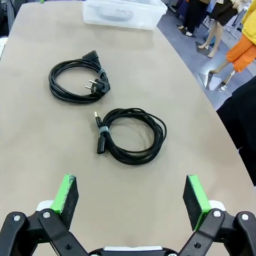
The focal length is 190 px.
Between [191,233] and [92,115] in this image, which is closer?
[191,233]

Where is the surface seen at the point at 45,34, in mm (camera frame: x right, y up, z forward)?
(-277, 319, 561)

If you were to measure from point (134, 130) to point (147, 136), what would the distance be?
1.26 inches

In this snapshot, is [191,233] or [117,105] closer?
[191,233]

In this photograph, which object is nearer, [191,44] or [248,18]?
[248,18]

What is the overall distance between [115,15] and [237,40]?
425.5 cm

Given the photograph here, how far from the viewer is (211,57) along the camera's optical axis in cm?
271.2

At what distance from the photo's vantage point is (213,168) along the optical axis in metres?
0.412

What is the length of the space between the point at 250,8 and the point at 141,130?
2.138 metres

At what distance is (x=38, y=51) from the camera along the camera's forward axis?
500 mm

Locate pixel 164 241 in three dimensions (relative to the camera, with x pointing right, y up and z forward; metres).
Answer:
(0.066, -0.200, 0.298)

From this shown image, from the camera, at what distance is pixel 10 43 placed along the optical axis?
501 mm

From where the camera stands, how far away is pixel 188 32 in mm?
2935

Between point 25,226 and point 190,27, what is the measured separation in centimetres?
349.1

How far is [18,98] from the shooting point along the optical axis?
0.395 meters

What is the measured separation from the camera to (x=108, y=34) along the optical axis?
24.85 inches

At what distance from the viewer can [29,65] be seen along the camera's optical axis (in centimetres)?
46.3
